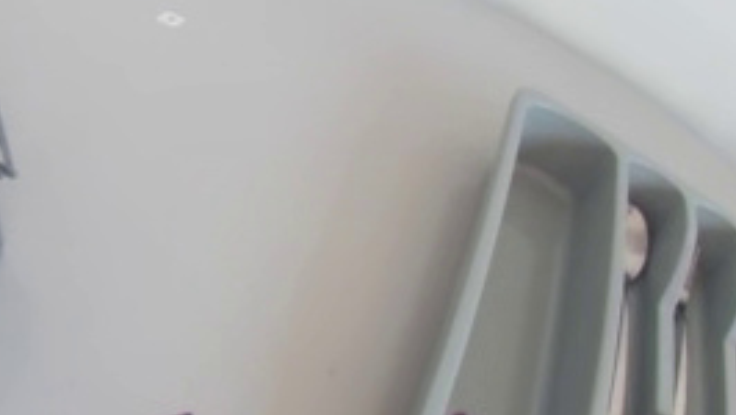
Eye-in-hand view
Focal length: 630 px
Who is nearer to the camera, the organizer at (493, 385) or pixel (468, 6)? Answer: The organizer at (493, 385)
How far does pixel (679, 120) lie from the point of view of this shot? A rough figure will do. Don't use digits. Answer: Sixty-six centimetres
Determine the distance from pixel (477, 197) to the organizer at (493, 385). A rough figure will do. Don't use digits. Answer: Fourteen centimetres
